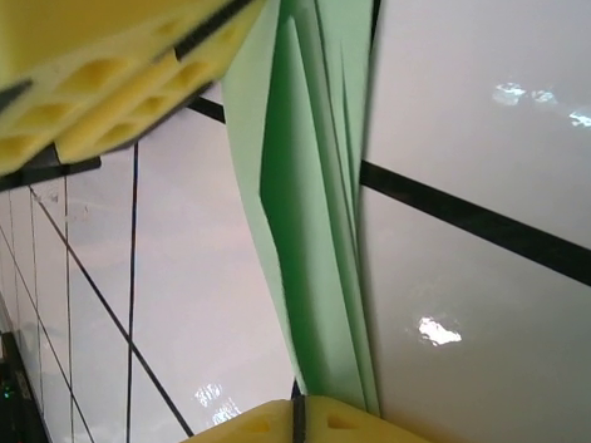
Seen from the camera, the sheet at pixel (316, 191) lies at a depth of 9.1 centimeters.
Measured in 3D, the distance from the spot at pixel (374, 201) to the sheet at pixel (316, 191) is 1.3 centimeters.
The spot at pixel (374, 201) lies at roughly 8.3 centimeters from the camera.
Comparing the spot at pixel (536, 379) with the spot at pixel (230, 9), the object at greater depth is the spot at pixel (230, 9).
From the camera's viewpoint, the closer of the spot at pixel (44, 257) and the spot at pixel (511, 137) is the spot at pixel (511, 137).
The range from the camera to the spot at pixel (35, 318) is 38.5 centimeters.
